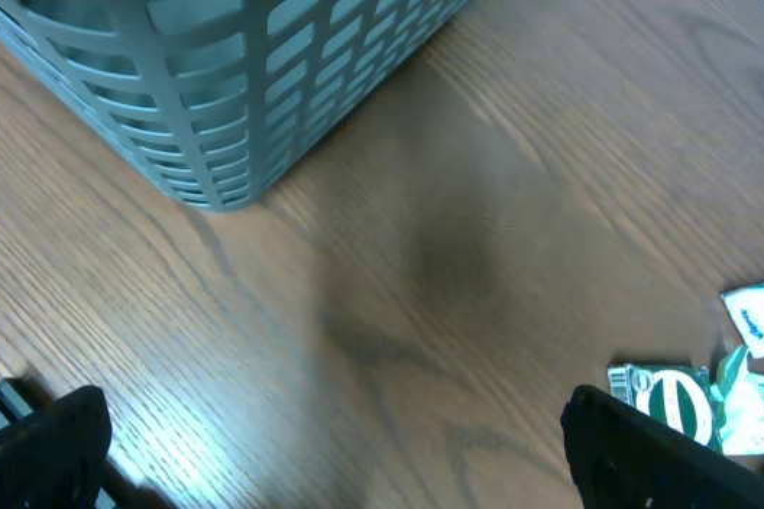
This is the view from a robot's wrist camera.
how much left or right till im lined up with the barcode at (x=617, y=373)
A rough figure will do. Roughly 21 cm right.
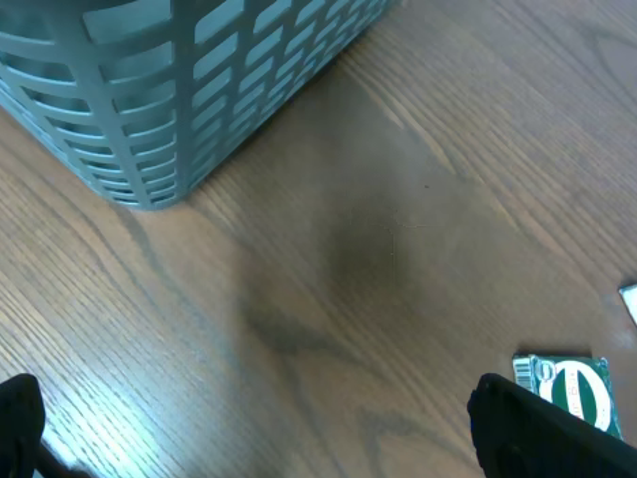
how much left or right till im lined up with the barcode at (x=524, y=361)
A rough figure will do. Roughly 21 cm right.
